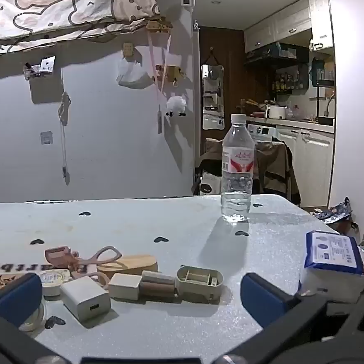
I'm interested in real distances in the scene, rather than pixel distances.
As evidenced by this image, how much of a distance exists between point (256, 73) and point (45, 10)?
2.915 meters

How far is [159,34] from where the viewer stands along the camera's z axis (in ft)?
4.112

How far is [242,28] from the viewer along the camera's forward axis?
3.309 meters

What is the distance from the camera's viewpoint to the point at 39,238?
0.553m

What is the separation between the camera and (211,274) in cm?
41.5

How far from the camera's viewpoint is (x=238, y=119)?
25.15 inches

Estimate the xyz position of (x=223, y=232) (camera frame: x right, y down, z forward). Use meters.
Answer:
(0.084, 0.099, 0.609)

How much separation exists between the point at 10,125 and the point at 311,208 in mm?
1972

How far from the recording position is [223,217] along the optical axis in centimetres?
68.7

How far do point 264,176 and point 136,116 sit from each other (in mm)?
646

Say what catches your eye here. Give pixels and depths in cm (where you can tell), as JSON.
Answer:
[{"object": "water bottle", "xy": [238, 171]}, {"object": "worktop", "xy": [137, 227], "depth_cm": 62.4}]

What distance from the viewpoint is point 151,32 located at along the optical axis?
4.074ft

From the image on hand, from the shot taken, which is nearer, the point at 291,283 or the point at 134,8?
the point at 291,283

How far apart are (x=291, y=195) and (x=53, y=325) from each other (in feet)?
4.126

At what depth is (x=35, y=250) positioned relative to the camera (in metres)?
0.496

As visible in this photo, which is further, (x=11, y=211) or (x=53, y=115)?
(x=53, y=115)

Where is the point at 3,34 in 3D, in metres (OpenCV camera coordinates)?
(-0.767, -0.680, 1.092)

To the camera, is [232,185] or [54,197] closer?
[232,185]
